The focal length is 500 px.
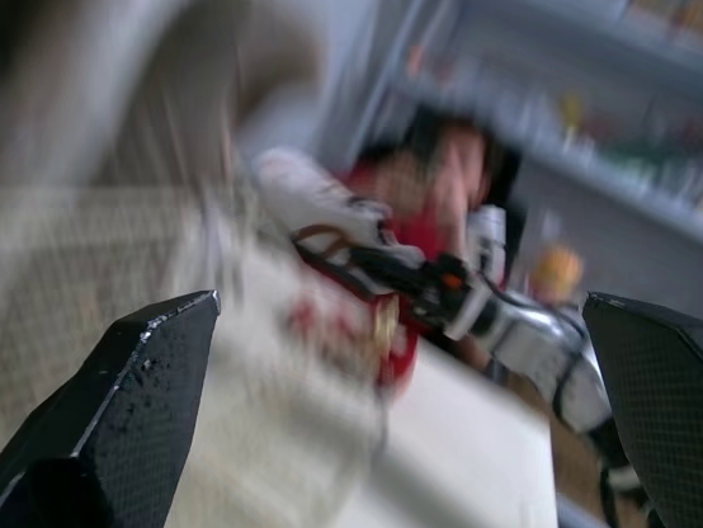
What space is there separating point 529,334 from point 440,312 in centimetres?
7.3

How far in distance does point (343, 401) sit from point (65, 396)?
1.606 feet

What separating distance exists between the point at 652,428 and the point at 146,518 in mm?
78

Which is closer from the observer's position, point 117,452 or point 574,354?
point 117,452

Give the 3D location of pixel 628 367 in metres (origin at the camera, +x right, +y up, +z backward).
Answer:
(0.048, -0.018, -0.086)

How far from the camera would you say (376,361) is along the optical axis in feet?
1.749

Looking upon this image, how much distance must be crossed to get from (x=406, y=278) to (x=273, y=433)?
17.9cm

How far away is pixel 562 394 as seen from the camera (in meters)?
0.398

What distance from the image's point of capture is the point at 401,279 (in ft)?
1.397

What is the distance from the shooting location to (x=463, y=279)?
1.353ft

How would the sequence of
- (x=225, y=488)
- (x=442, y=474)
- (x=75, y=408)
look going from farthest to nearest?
(x=442, y=474), (x=225, y=488), (x=75, y=408)

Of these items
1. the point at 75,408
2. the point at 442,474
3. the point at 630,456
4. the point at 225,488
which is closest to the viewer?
the point at 75,408

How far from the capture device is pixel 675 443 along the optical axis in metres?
0.072

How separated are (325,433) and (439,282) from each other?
18.4 centimetres

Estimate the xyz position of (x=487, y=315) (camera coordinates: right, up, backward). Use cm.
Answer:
(11.3, -4.2, -40.9)

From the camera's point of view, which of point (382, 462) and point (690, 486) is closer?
point (690, 486)

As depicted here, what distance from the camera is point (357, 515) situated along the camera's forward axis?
15.66 inches

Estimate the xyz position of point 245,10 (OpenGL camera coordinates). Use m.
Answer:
(-0.050, 0.120, -0.236)

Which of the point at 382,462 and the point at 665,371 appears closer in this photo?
the point at 665,371

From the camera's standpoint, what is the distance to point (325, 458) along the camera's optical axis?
1.443 feet

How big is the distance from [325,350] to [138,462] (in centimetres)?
50.7

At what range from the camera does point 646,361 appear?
0.080 meters

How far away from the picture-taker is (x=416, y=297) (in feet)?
1.392
